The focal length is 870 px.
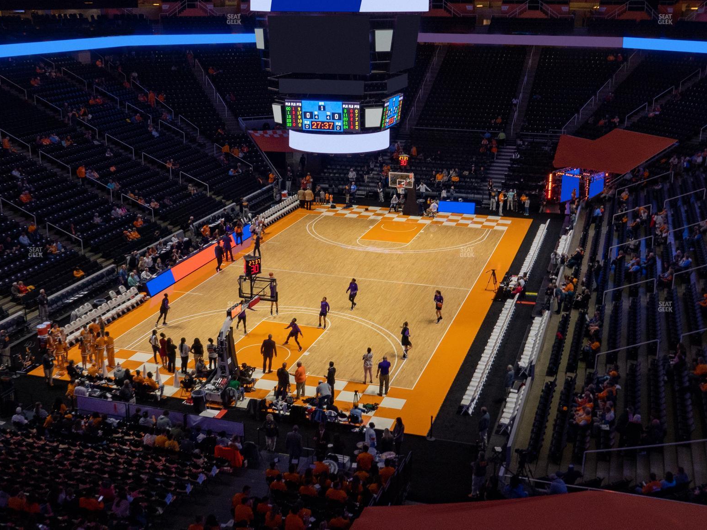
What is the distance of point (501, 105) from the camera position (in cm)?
4781

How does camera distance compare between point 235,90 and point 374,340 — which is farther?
point 235,90

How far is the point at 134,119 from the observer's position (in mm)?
42603

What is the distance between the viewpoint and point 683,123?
41.0 metres

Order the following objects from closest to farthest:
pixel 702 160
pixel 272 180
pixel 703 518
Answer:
pixel 703 518 < pixel 702 160 < pixel 272 180

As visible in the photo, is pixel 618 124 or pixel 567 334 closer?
pixel 567 334

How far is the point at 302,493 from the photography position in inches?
626

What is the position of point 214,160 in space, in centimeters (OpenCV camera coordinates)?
(-677, -507, 4240)

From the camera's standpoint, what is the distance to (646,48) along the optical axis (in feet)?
143

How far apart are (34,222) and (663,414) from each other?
2239cm

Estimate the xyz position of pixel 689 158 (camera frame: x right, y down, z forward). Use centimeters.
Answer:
(1429, -452, 3722)

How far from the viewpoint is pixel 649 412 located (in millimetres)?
18602

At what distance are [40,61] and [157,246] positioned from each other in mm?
17138

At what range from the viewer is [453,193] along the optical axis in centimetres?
4234

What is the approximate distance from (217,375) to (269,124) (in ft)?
88.9

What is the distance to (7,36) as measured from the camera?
3765 centimetres

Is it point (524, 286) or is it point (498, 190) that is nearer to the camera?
point (524, 286)

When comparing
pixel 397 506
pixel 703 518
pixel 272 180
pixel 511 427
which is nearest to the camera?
pixel 703 518

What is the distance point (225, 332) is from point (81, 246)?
11.4m

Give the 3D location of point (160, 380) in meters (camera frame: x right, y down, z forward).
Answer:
(-5.17, 3.09, 23.35)

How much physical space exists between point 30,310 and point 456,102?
2881 cm

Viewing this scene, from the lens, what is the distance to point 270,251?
35215 millimetres

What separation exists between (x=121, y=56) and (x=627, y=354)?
35969mm
